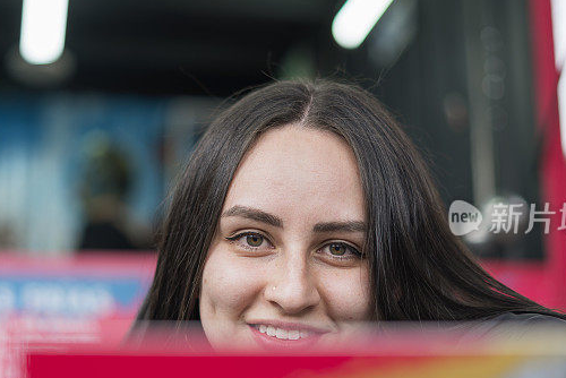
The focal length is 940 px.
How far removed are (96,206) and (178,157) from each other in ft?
10.7

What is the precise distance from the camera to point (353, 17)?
5.02m

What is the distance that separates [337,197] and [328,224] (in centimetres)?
4

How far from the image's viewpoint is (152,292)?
1363 mm

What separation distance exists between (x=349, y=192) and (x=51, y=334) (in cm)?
129

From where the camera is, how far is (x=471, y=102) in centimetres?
371

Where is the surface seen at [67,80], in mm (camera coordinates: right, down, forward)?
(-1519, -762, 6589)

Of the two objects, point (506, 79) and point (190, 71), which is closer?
point (506, 79)

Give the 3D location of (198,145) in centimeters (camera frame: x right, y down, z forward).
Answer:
(-12, -6, 134)

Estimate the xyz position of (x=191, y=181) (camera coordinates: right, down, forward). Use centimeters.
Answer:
(-12, -1, 128)

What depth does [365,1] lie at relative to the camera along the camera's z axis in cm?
480

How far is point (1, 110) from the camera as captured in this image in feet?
21.7

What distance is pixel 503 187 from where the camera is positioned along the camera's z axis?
10.9 feet

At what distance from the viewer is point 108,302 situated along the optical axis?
229cm

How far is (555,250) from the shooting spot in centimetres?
245

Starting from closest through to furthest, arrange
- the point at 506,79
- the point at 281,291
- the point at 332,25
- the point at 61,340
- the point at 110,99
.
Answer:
the point at 281,291
the point at 61,340
the point at 506,79
the point at 332,25
the point at 110,99

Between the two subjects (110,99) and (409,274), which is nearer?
(409,274)

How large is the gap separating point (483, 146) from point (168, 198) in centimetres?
234

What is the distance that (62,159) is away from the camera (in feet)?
21.8

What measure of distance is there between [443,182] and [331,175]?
112 centimetres

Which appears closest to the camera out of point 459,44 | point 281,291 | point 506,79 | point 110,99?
point 281,291

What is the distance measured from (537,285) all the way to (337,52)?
132 inches

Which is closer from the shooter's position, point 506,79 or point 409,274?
point 409,274
